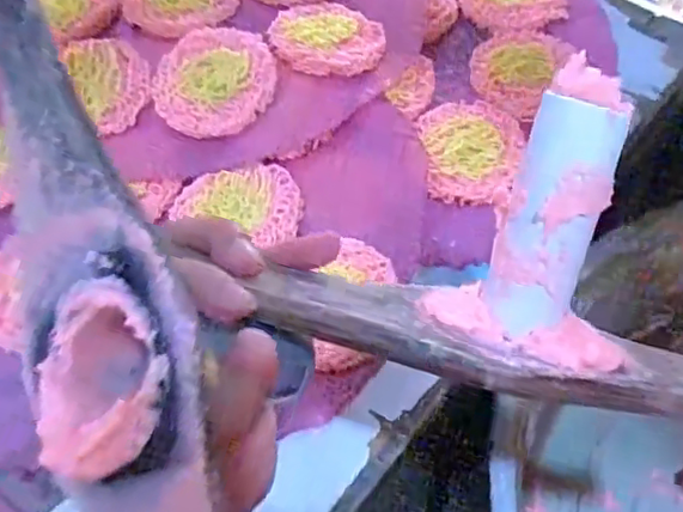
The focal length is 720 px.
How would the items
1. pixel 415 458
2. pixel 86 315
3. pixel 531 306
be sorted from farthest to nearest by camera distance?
1. pixel 415 458
2. pixel 531 306
3. pixel 86 315

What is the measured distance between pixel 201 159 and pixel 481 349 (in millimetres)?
276

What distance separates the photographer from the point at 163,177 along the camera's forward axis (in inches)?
18.19

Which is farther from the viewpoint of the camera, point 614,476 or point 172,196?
point 614,476

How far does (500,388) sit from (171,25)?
0.36 metres

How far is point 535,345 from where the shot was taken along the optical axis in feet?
0.81

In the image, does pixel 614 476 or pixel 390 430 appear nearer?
pixel 390 430

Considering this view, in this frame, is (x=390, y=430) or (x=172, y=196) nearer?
(x=390, y=430)

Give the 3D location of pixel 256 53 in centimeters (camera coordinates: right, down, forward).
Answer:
(-5.5, -13.4, 48.1)

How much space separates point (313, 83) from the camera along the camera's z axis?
47.6 centimetres

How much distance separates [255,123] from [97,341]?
0.27m

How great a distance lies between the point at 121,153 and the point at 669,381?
354 mm

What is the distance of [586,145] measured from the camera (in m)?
0.23

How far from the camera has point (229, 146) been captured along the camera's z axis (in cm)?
46.5

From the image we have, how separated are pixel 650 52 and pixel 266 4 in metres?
0.28

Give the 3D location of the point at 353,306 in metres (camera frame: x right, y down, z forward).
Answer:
(0.004, 0.018, 0.257)

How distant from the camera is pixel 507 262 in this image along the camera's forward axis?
0.825 feet

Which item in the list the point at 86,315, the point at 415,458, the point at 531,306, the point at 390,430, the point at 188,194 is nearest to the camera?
the point at 86,315

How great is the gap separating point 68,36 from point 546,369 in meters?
0.40

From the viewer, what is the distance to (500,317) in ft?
0.84

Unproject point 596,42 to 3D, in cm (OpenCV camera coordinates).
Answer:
(18.8, -15.8, 51.6)

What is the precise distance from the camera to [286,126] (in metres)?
0.47

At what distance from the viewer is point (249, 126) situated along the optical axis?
0.47 metres
